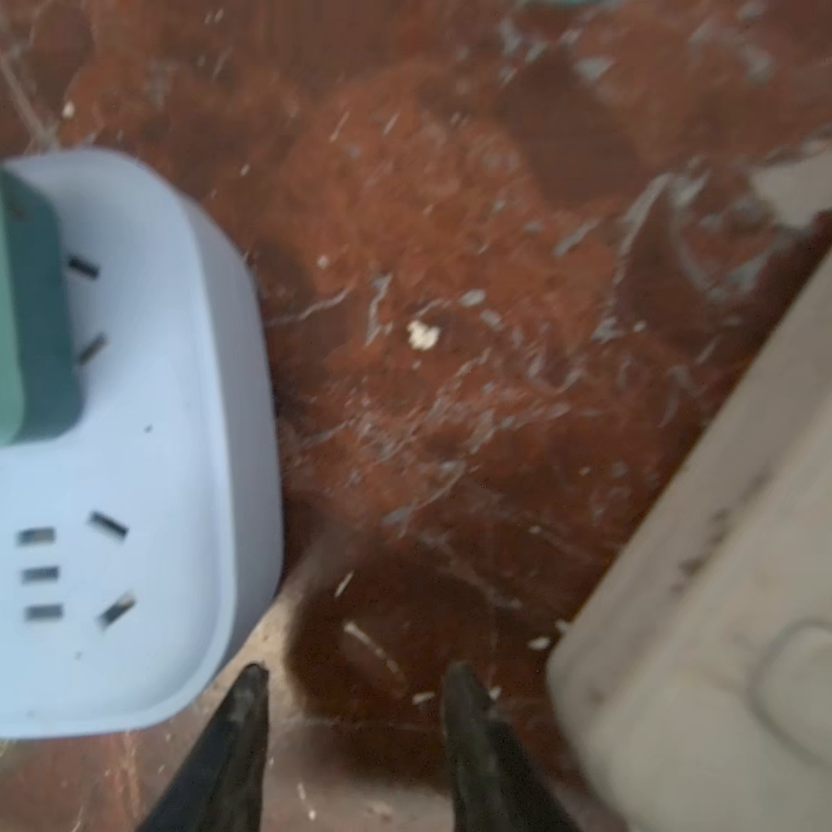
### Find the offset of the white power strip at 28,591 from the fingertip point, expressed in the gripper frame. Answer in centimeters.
Left 5.6 centimeters, then up 2.4 centimeters, then forward 0.1 centimeters

